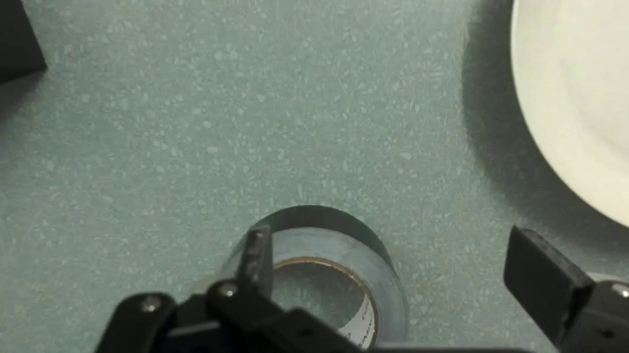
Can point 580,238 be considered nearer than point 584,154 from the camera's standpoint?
No

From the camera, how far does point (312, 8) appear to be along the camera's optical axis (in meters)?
0.276

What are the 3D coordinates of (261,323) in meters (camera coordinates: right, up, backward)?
(-0.011, -0.032, -0.095)

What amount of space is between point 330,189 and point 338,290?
74 mm

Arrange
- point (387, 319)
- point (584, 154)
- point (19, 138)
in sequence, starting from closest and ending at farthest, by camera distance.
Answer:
1. point (387, 319)
2. point (584, 154)
3. point (19, 138)

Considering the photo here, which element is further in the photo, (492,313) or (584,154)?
(492,313)

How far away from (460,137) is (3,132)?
30.3cm

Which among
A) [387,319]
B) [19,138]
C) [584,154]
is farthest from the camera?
[19,138]

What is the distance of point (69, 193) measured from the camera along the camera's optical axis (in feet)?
0.991

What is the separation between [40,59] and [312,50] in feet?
0.566

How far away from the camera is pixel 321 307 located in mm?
313

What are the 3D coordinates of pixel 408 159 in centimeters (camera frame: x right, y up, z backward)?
(6.1, 1.1, -29.2)

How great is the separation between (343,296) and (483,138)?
14.2 cm

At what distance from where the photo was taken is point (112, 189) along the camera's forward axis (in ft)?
0.987

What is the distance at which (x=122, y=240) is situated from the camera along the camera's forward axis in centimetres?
30.7

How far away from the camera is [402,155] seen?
0.957 ft

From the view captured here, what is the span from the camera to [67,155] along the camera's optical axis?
0.975 feet

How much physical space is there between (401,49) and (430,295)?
0.546ft

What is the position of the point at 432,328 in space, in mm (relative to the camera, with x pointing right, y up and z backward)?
(83, -108, -313)

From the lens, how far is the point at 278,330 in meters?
0.091

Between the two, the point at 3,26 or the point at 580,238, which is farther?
the point at 580,238

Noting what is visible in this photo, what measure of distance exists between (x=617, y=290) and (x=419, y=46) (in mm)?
197

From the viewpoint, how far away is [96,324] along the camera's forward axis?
0.320 m
